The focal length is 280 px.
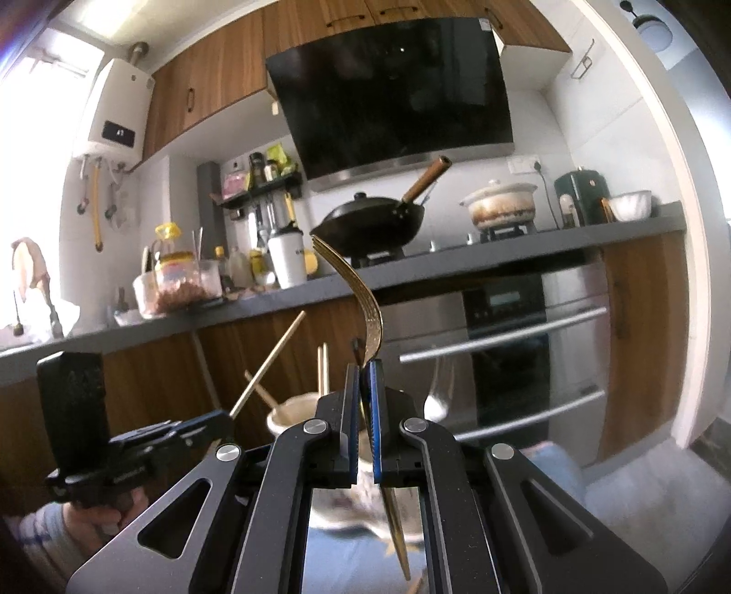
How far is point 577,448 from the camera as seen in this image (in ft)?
1.773

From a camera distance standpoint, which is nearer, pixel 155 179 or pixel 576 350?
pixel 576 350

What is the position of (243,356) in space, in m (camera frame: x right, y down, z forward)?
(-0.308, 0.137, 0.652)

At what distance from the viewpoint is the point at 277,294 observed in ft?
1.936

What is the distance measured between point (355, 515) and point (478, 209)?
2.731 feet

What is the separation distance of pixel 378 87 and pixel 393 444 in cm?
114.6

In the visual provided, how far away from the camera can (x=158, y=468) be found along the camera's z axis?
4.61 inches

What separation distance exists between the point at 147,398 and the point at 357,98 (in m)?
1.162

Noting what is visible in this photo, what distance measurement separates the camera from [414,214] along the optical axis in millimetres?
755

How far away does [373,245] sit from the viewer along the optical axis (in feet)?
2.613

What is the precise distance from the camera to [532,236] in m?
0.496

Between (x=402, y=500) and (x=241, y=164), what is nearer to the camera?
(x=402, y=500)

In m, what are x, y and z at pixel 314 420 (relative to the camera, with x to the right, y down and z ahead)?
(-0.016, 0.037, 0.082)

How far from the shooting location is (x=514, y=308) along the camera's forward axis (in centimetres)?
54.4

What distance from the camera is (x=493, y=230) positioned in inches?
30.36

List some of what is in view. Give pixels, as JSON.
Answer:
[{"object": "gold fork", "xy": [366, 311]}]

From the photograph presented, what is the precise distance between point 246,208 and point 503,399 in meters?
1.260

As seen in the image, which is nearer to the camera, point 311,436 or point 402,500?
point 311,436
